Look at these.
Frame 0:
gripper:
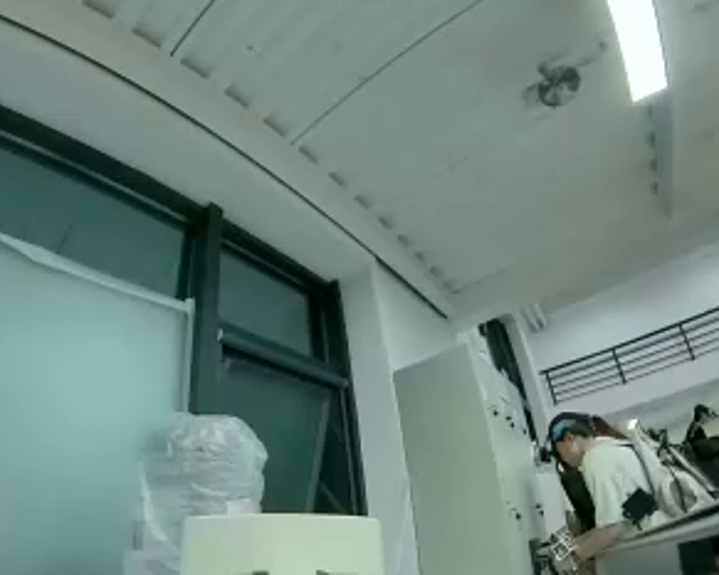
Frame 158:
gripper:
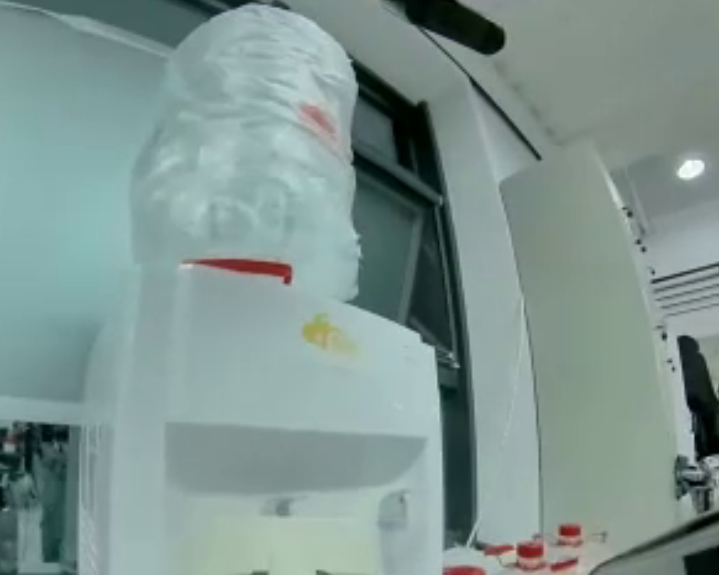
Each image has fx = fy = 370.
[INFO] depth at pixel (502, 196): 163 cm
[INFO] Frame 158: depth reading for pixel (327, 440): 25 cm
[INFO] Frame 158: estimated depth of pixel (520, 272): 147 cm
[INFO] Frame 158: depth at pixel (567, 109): 252 cm
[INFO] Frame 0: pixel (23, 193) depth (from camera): 116 cm
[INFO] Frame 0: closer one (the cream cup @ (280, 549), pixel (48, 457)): the cream cup @ (280, 549)
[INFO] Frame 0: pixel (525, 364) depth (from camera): 627 cm
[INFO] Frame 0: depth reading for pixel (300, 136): 198 cm
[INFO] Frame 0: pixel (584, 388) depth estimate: 660 cm
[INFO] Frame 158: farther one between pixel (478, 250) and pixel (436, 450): pixel (478, 250)
